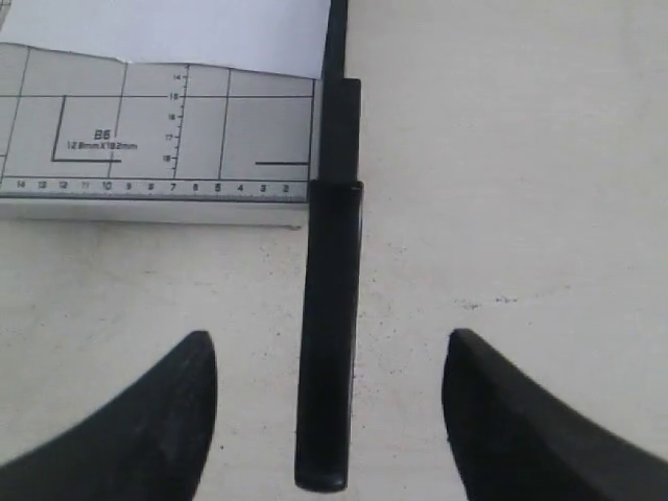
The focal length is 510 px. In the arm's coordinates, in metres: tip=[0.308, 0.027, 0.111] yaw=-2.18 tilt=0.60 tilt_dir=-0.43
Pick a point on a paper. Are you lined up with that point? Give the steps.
Paper: at (256, 36)
Where the gripper would land if lowered vertically: (357, 358)
Error right in the picture ≈ -0.048 m
Error up in the picture ≈ 0.149 m
Picture right, in the arm's axes = (cos(yaw), sin(yaw)) = (cos(-2.18), sin(-2.18)) = (-0.572, -0.820)
Picture up, in the arm's axes = (-sin(yaw), cos(yaw)) = (0.820, -0.572)
Move = error right × picture right + error up × picture up = -0.048 × (-0.572, -0.820) + 0.149 × (0.820, -0.572) = (0.150, -0.046) m
Goal = tip + move = (0.308, 0.027) + (0.150, -0.046) = (0.458, -0.019) m
Length of the move = √(0.150² + (-0.046)²) = 0.157 m
Lined up (within 0.02 m)? 0.157 ≥ 0.02, so no
